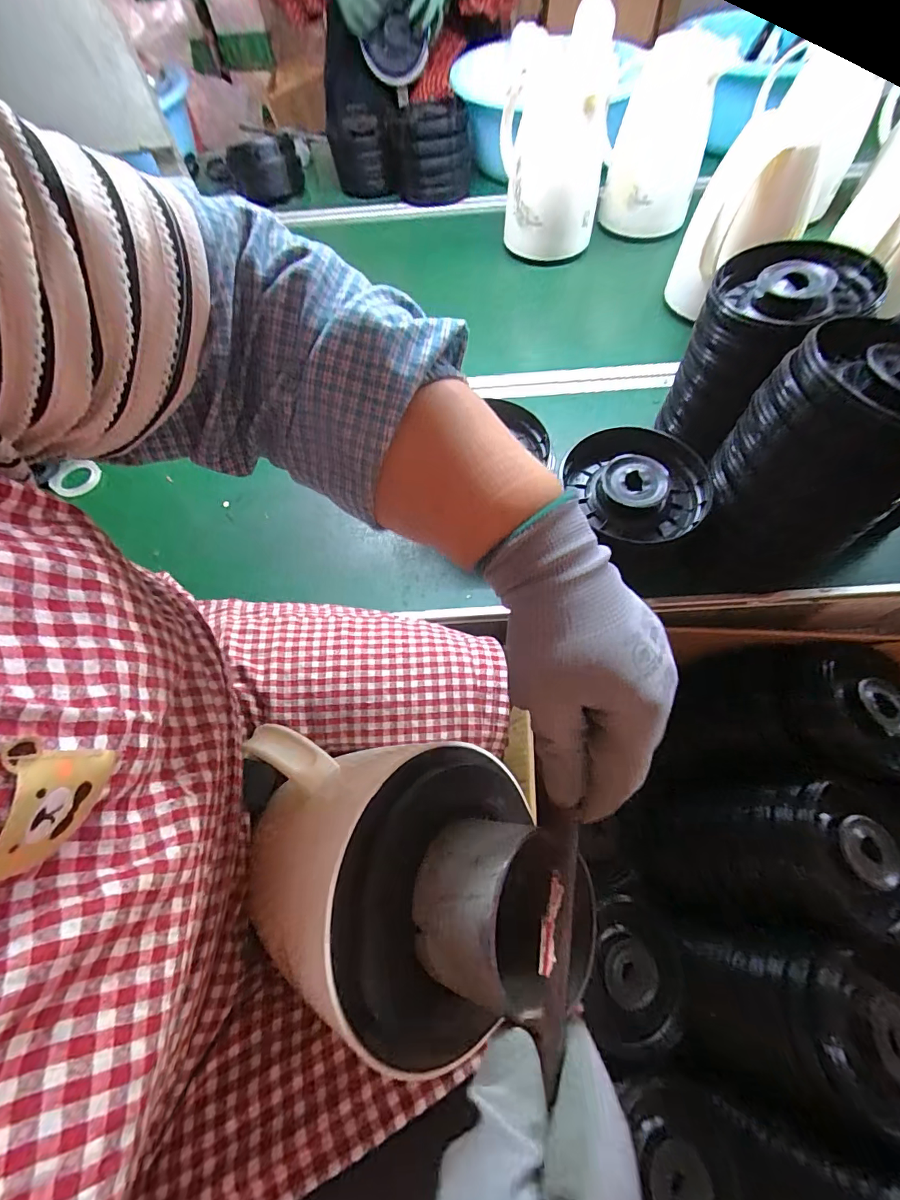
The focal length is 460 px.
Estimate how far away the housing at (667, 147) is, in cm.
65.4
